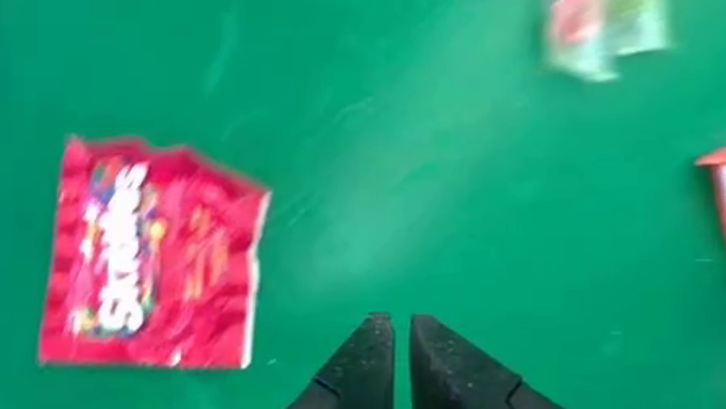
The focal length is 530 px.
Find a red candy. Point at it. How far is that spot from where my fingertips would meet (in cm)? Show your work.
Where the fingertips would meet: pixel (403, 336), depth ≈ 11.0 cm
Red candy: pixel (160, 214), depth ≈ 19.6 cm
Ahead = object depth - fingertip depth = 19.6 - 11.0 = 8.6 cm
Right of the fingertips ≈ -8.2 cm
Down from the fingertips ≈ -3.0 cm
Straight-line distance = sqrt(ahead^2 + right^2 + down^2) = sqrt(8.6^2 + (-8.2)^2 + (-3.0)^2) = 12.3 cm
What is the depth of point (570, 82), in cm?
24.4
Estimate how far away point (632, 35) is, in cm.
25.1
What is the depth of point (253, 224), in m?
0.205
